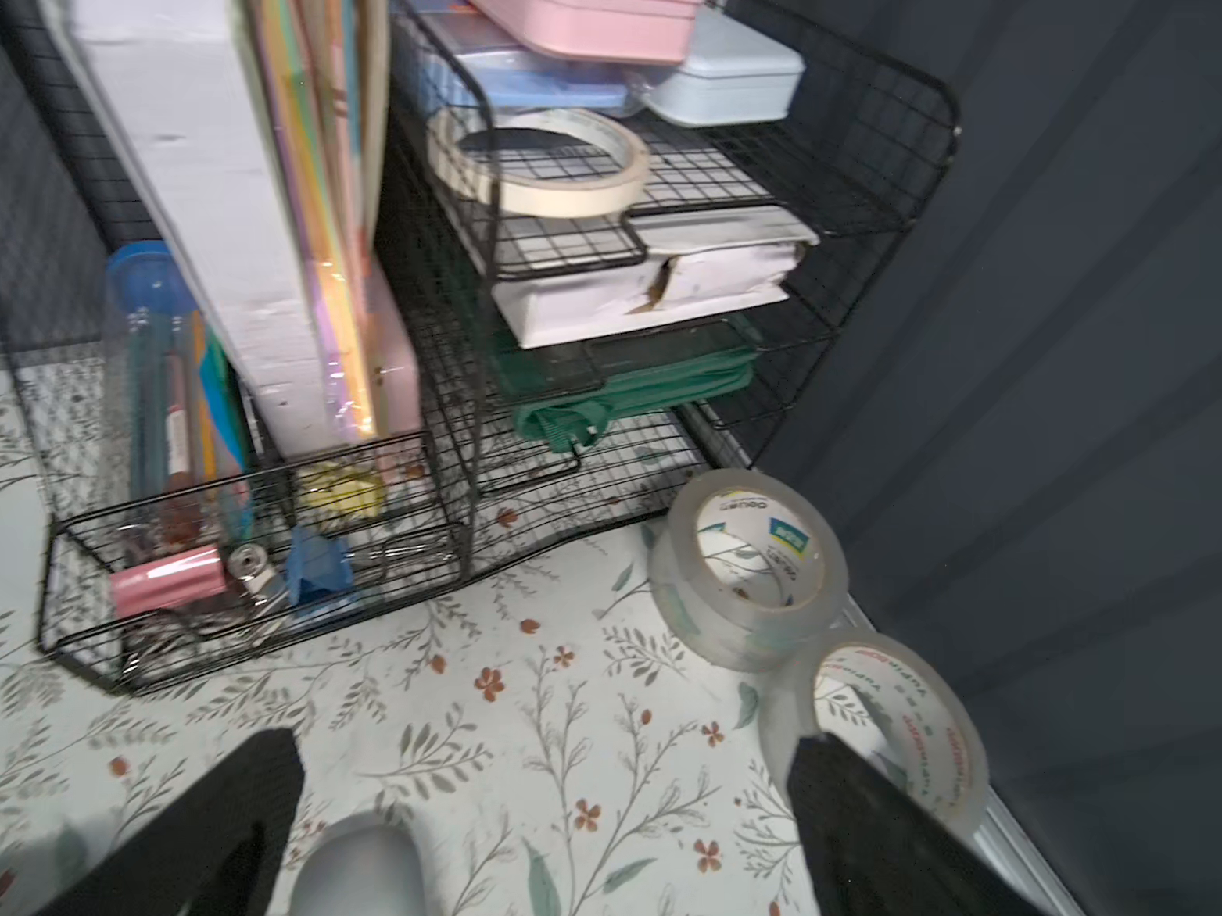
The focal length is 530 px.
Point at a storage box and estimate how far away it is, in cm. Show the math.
Pixel: (612, 30)
Edges: (507, 32), (691, 32)
Apparent span = 691 − 507 = 184 px
Physical span ≈ 8.3 cm
Distance = focal length × physical span / apparent span = 530 × 8.3 / 184 = 23.9 cm
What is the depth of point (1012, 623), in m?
0.319
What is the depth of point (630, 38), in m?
0.229
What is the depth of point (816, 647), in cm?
29.5
